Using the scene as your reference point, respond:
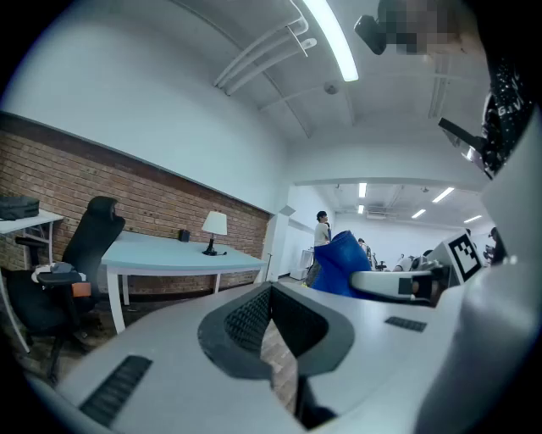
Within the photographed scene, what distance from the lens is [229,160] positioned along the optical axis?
1571 mm

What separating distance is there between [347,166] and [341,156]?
0.799ft

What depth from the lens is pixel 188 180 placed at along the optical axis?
130.0 centimetres

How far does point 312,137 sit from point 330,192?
2667 mm

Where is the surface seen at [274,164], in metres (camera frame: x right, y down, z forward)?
(0.084, -1.041, 2.343)

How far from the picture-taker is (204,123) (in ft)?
4.001

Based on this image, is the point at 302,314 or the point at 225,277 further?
the point at 225,277

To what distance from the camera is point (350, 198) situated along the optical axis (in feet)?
15.281

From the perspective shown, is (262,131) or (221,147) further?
(262,131)

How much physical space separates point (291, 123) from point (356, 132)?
1.263 m

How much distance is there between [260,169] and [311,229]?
263.1 cm

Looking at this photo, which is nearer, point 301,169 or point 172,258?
point 172,258

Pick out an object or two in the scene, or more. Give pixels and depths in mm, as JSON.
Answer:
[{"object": "lamp", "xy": [214, 229], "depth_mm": 966}, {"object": "cloth", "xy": [339, 263], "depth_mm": 139}]

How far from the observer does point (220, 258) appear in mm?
988

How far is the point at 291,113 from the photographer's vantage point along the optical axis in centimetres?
193.2

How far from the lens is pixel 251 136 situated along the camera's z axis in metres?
1.835

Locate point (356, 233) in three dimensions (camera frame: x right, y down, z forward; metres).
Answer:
(4.389, 0.786, 5.832)

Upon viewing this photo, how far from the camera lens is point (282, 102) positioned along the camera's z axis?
5.716 feet
